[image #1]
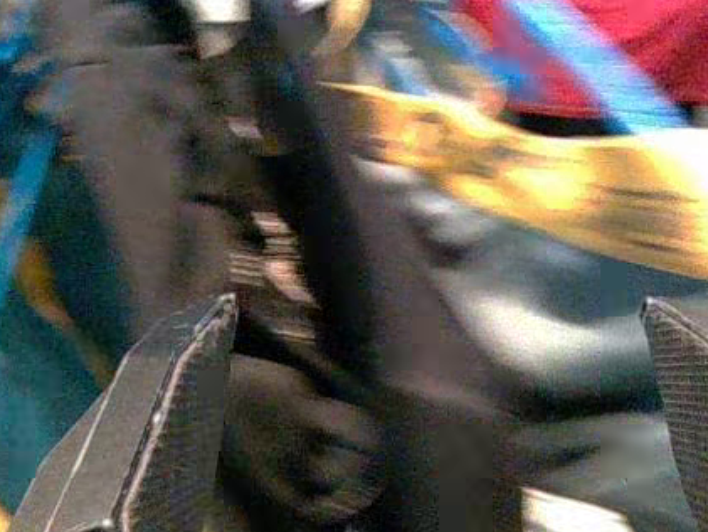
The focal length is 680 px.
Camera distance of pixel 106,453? 7.5 centimetres.
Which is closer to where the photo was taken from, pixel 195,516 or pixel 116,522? Pixel 116,522.
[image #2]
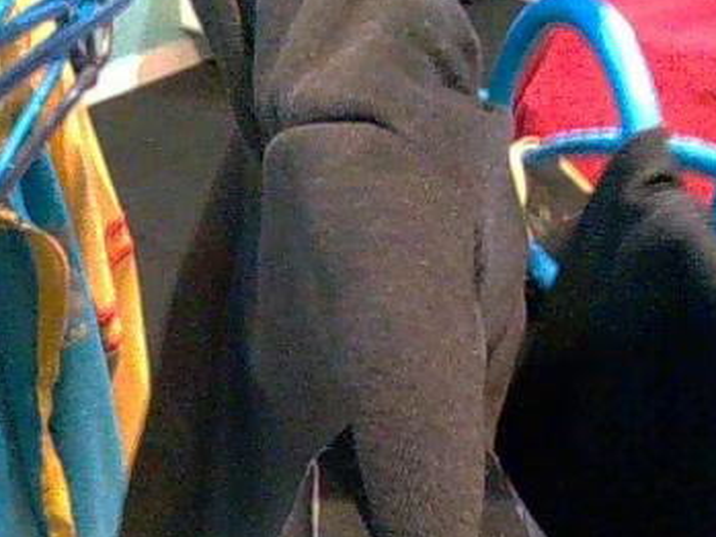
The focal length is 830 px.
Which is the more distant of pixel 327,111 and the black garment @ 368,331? Pixel 327,111.
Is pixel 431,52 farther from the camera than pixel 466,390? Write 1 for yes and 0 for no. 1
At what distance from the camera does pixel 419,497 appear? 7.6 centimetres.
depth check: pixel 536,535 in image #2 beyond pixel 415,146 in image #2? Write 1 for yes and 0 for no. 0
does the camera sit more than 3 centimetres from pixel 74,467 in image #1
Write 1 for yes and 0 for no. 1
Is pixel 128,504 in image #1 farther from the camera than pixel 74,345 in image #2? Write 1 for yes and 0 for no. 0
